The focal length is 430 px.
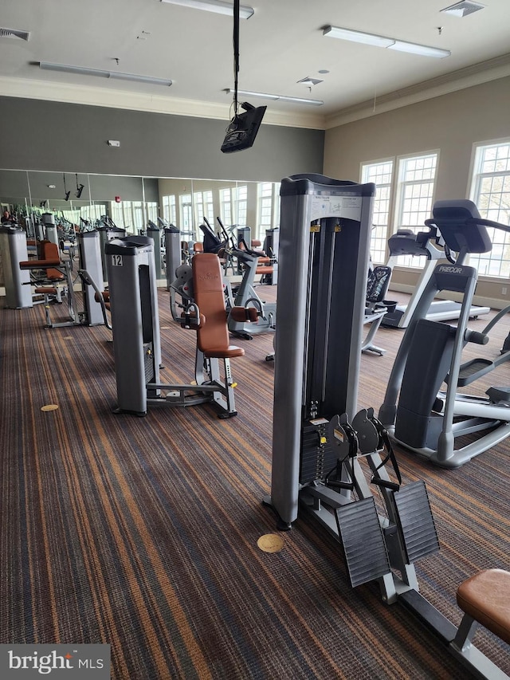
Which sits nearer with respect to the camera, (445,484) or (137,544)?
(137,544)

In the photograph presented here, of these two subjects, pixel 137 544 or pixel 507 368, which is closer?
pixel 137 544

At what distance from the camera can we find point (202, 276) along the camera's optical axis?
3.29 m

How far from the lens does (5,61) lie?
257 inches

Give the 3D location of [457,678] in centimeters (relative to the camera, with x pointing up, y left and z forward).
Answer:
(-109, -65, 139)

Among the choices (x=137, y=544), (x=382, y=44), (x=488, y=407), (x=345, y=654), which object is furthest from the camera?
(x=382, y=44)

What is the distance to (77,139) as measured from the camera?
820 cm

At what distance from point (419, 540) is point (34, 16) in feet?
21.1

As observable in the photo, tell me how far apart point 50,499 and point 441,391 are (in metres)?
3.08

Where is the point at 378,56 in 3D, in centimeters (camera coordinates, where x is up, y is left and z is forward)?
(422, -183, 644)

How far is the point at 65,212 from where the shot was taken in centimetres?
828

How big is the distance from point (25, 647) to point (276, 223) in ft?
31.6

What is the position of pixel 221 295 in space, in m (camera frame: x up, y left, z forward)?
(0.34, 0.26, 3.34)

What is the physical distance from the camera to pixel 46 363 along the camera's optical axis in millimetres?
4445

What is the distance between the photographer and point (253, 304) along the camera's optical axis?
5504 mm

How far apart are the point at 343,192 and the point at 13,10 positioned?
5299mm

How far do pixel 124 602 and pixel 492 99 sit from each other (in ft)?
27.1

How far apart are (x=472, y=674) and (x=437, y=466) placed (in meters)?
1.38

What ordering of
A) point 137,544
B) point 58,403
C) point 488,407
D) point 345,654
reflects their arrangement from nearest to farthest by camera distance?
point 345,654 < point 137,544 < point 488,407 < point 58,403

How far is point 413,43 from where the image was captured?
602cm

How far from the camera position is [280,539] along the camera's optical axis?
6.61ft

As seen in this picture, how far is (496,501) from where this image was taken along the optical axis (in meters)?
2.32

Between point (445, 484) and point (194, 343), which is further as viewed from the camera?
point (194, 343)
